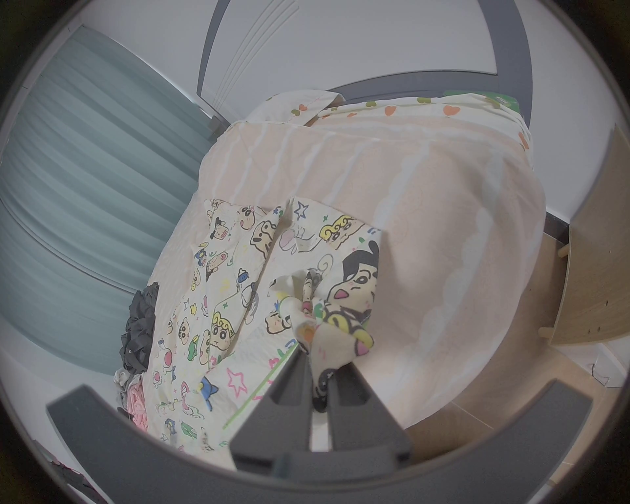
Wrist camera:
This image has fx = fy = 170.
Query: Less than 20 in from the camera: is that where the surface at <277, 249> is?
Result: Yep
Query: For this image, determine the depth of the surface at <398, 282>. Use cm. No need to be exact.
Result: 11 cm
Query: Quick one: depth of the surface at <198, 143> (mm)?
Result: 1144 mm
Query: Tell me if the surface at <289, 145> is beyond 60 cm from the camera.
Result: Nope
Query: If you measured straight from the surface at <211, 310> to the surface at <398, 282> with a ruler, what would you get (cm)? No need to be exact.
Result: 26 cm
